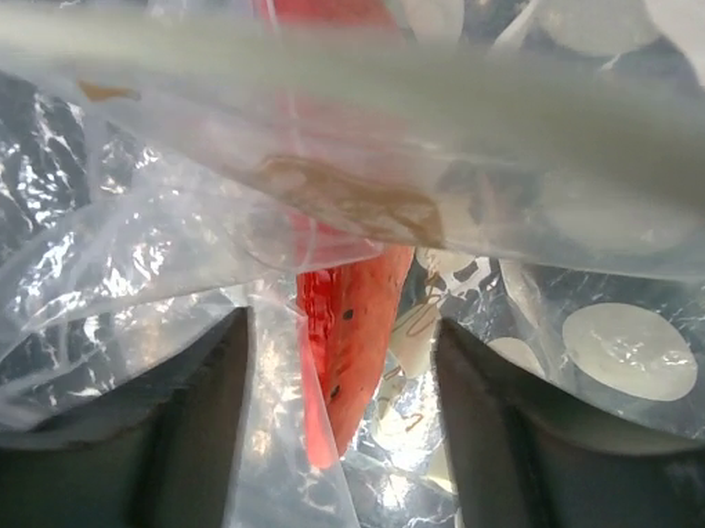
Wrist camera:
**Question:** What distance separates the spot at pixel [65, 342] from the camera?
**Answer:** 28.2 cm

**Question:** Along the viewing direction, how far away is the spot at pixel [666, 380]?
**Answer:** 20.3 cm

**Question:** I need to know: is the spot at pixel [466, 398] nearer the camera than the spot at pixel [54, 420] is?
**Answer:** no

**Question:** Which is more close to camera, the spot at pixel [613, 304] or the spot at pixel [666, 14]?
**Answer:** the spot at pixel [666, 14]

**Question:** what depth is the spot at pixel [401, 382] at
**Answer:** 23.8 cm

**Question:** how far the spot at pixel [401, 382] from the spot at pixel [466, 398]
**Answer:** 12.6 cm

